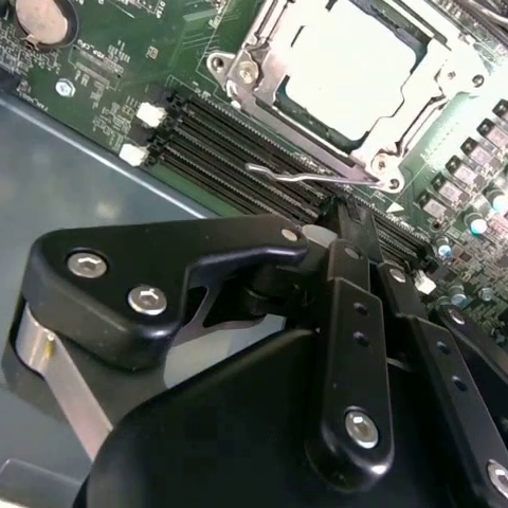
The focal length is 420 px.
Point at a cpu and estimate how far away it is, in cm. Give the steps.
Pixel: (345, 69)
Opposite edges: (301, 35), (396, 106)
Size in the image = sqrt((396 - 301)^2 + (106 - 35)^2) = 119 px
Real size ≈ 4.8 cm
Depth = focal length * real size / size in the image = 420 * 4.8 / 119 = 16.9 cm
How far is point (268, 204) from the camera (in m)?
0.21
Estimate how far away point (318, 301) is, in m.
0.10
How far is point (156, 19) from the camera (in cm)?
17.0
